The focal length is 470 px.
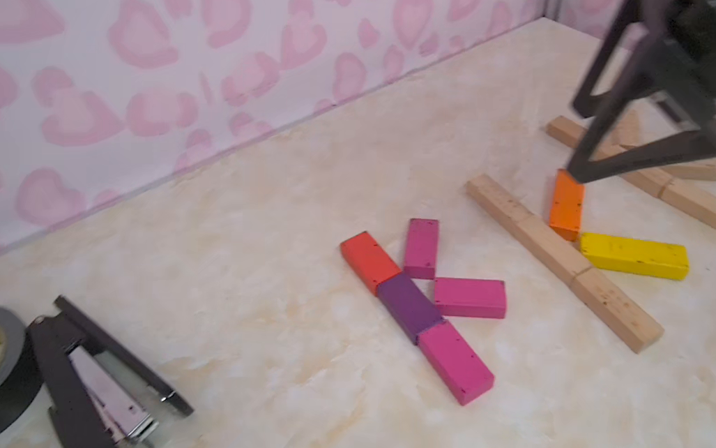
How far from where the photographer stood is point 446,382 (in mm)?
335

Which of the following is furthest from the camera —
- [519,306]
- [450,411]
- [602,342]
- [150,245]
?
[150,245]

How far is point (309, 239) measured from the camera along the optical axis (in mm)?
467

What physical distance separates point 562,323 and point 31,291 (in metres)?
0.468

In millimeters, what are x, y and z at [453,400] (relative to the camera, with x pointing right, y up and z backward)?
(71, -122, -329)

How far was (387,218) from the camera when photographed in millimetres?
480

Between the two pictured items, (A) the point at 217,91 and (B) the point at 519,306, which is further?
(A) the point at 217,91

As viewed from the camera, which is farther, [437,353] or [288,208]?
[288,208]

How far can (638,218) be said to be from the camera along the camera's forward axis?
1.467 feet

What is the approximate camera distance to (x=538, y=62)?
2.274 ft

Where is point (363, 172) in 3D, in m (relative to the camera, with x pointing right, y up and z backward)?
(0.009, 0.051, -0.536)

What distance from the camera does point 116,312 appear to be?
1.383 ft

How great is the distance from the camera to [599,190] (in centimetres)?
48.2

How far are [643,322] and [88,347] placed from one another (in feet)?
1.418

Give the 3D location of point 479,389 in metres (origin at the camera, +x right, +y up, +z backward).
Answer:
(0.088, -0.112, -0.321)

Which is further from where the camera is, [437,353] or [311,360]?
[311,360]

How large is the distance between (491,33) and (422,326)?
0.592 m

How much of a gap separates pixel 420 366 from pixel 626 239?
22.5 cm

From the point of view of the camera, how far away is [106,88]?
0.518 m

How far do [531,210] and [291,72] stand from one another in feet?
1.123

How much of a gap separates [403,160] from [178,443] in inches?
13.88

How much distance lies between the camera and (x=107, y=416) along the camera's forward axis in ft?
1.067

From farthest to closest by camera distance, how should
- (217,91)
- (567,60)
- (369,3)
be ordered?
(567,60) > (369,3) > (217,91)
